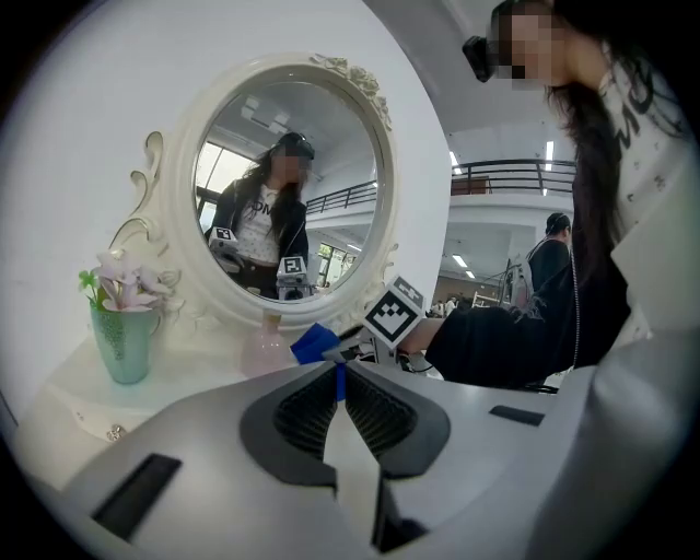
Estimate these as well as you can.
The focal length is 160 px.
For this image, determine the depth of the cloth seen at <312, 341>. Around 285mm
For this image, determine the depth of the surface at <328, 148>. Around 340mm
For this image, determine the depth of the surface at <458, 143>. Around 3106mm
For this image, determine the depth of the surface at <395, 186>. Around 452mm
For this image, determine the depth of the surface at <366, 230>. Around 478mm
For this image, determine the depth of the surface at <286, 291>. Around 333mm
